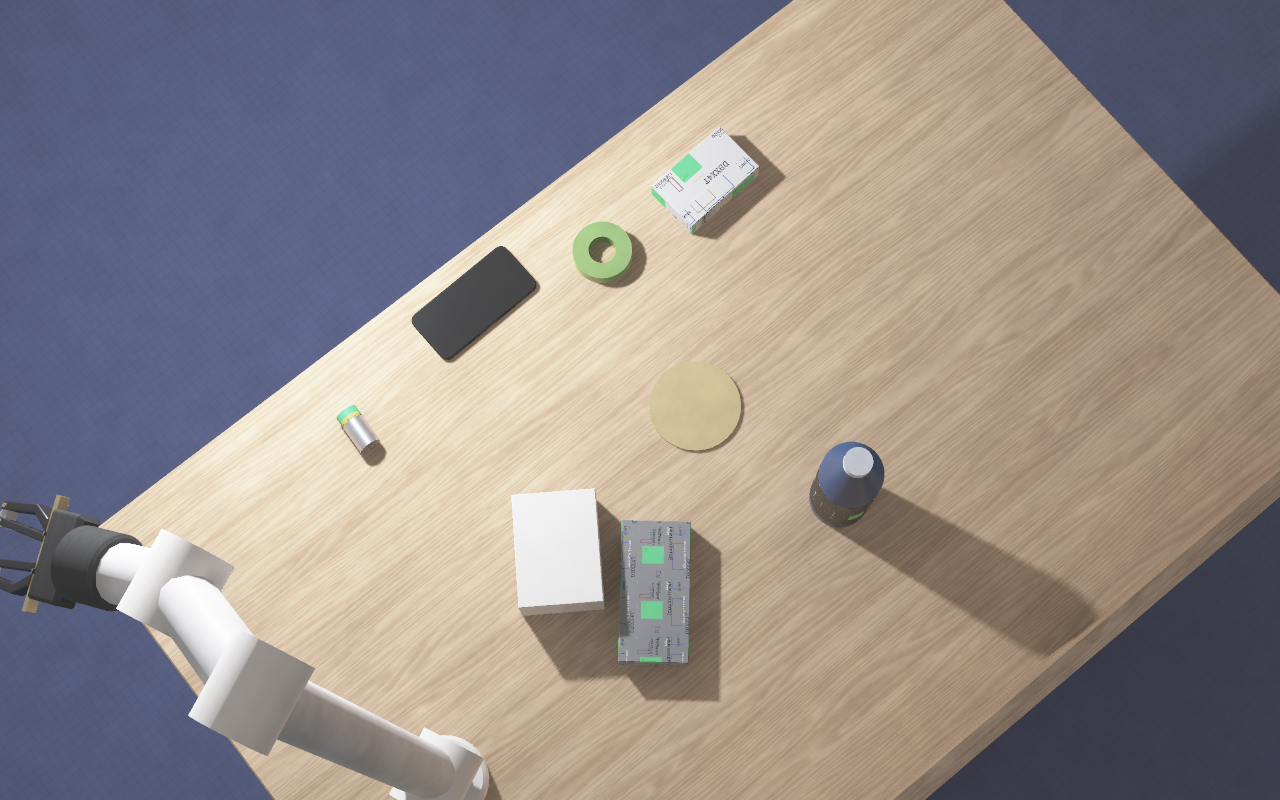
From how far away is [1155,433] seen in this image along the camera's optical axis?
6.828 feet

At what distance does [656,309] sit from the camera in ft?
6.952

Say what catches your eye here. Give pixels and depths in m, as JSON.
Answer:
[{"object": "box", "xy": [705, 180], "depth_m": 2.125}, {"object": "coaster", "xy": [695, 406], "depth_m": 2.087}]

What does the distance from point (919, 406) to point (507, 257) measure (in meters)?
0.505

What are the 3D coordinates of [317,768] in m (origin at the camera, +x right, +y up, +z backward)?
(-0.352, -0.402, -1.996)

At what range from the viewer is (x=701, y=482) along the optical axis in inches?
81.49

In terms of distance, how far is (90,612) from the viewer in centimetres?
284.5

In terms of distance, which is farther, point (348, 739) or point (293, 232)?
point (293, 232)

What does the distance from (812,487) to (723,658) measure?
0.699 ft

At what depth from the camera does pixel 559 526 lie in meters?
1.991

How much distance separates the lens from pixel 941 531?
205.5 cm

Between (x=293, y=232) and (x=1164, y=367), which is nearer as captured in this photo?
(x=1164, y=367)

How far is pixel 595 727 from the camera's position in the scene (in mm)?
2005

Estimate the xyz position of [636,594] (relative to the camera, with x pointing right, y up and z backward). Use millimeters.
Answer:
(-4, -213, -2005)

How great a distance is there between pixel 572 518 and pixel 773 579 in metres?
0.239

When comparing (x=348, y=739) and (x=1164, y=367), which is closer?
(x=348, y=739)

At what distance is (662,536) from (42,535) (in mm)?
676

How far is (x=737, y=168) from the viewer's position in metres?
2.129
